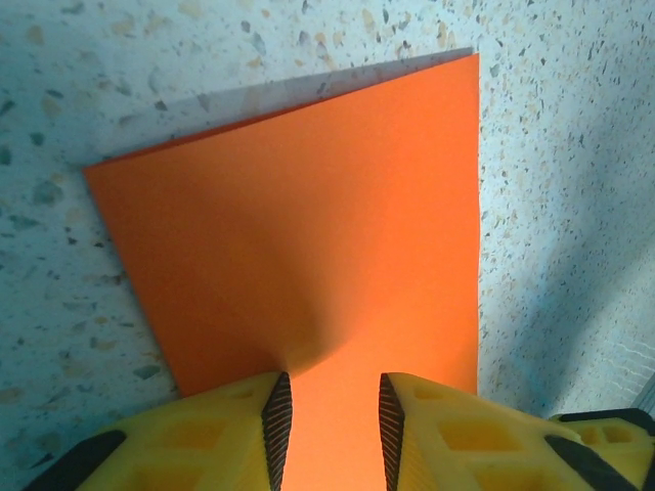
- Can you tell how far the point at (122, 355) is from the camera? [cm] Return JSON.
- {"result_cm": 6.9}
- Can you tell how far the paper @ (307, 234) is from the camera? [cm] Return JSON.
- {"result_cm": 8.7}
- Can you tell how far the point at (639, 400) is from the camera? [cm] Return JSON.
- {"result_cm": 40.3}
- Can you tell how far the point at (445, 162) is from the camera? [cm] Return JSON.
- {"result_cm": 10.9}
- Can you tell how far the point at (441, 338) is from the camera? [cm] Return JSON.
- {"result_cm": 13.2}
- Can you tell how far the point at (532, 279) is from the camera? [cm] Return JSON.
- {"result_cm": 16.5}
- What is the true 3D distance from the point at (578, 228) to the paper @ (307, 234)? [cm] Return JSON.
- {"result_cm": 15.4}
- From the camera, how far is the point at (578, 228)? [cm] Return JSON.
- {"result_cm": 18.2}
